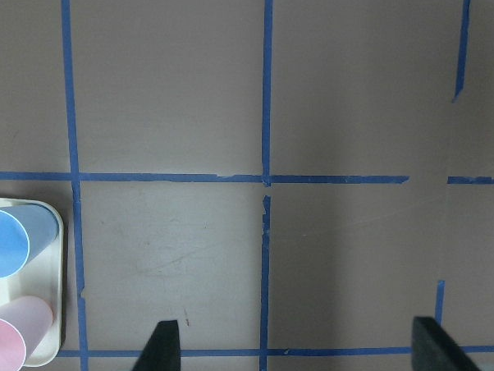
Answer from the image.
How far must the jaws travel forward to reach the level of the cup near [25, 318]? 10.4 inches
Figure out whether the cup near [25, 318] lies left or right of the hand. left
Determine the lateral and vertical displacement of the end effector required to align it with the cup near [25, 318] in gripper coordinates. 11.5 inches left / 4.8 inches down
